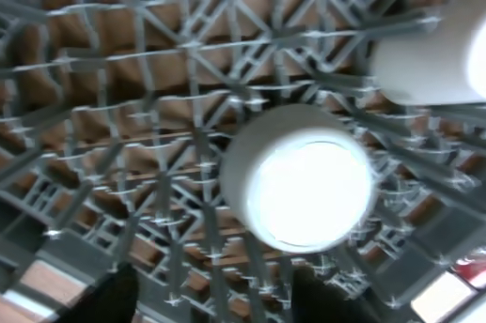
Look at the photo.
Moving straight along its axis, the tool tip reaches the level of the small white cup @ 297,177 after 11 cm.
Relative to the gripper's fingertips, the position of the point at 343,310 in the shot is lower.
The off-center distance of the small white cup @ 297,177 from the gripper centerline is 6 cm to the right.
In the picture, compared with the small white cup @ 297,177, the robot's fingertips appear lower.
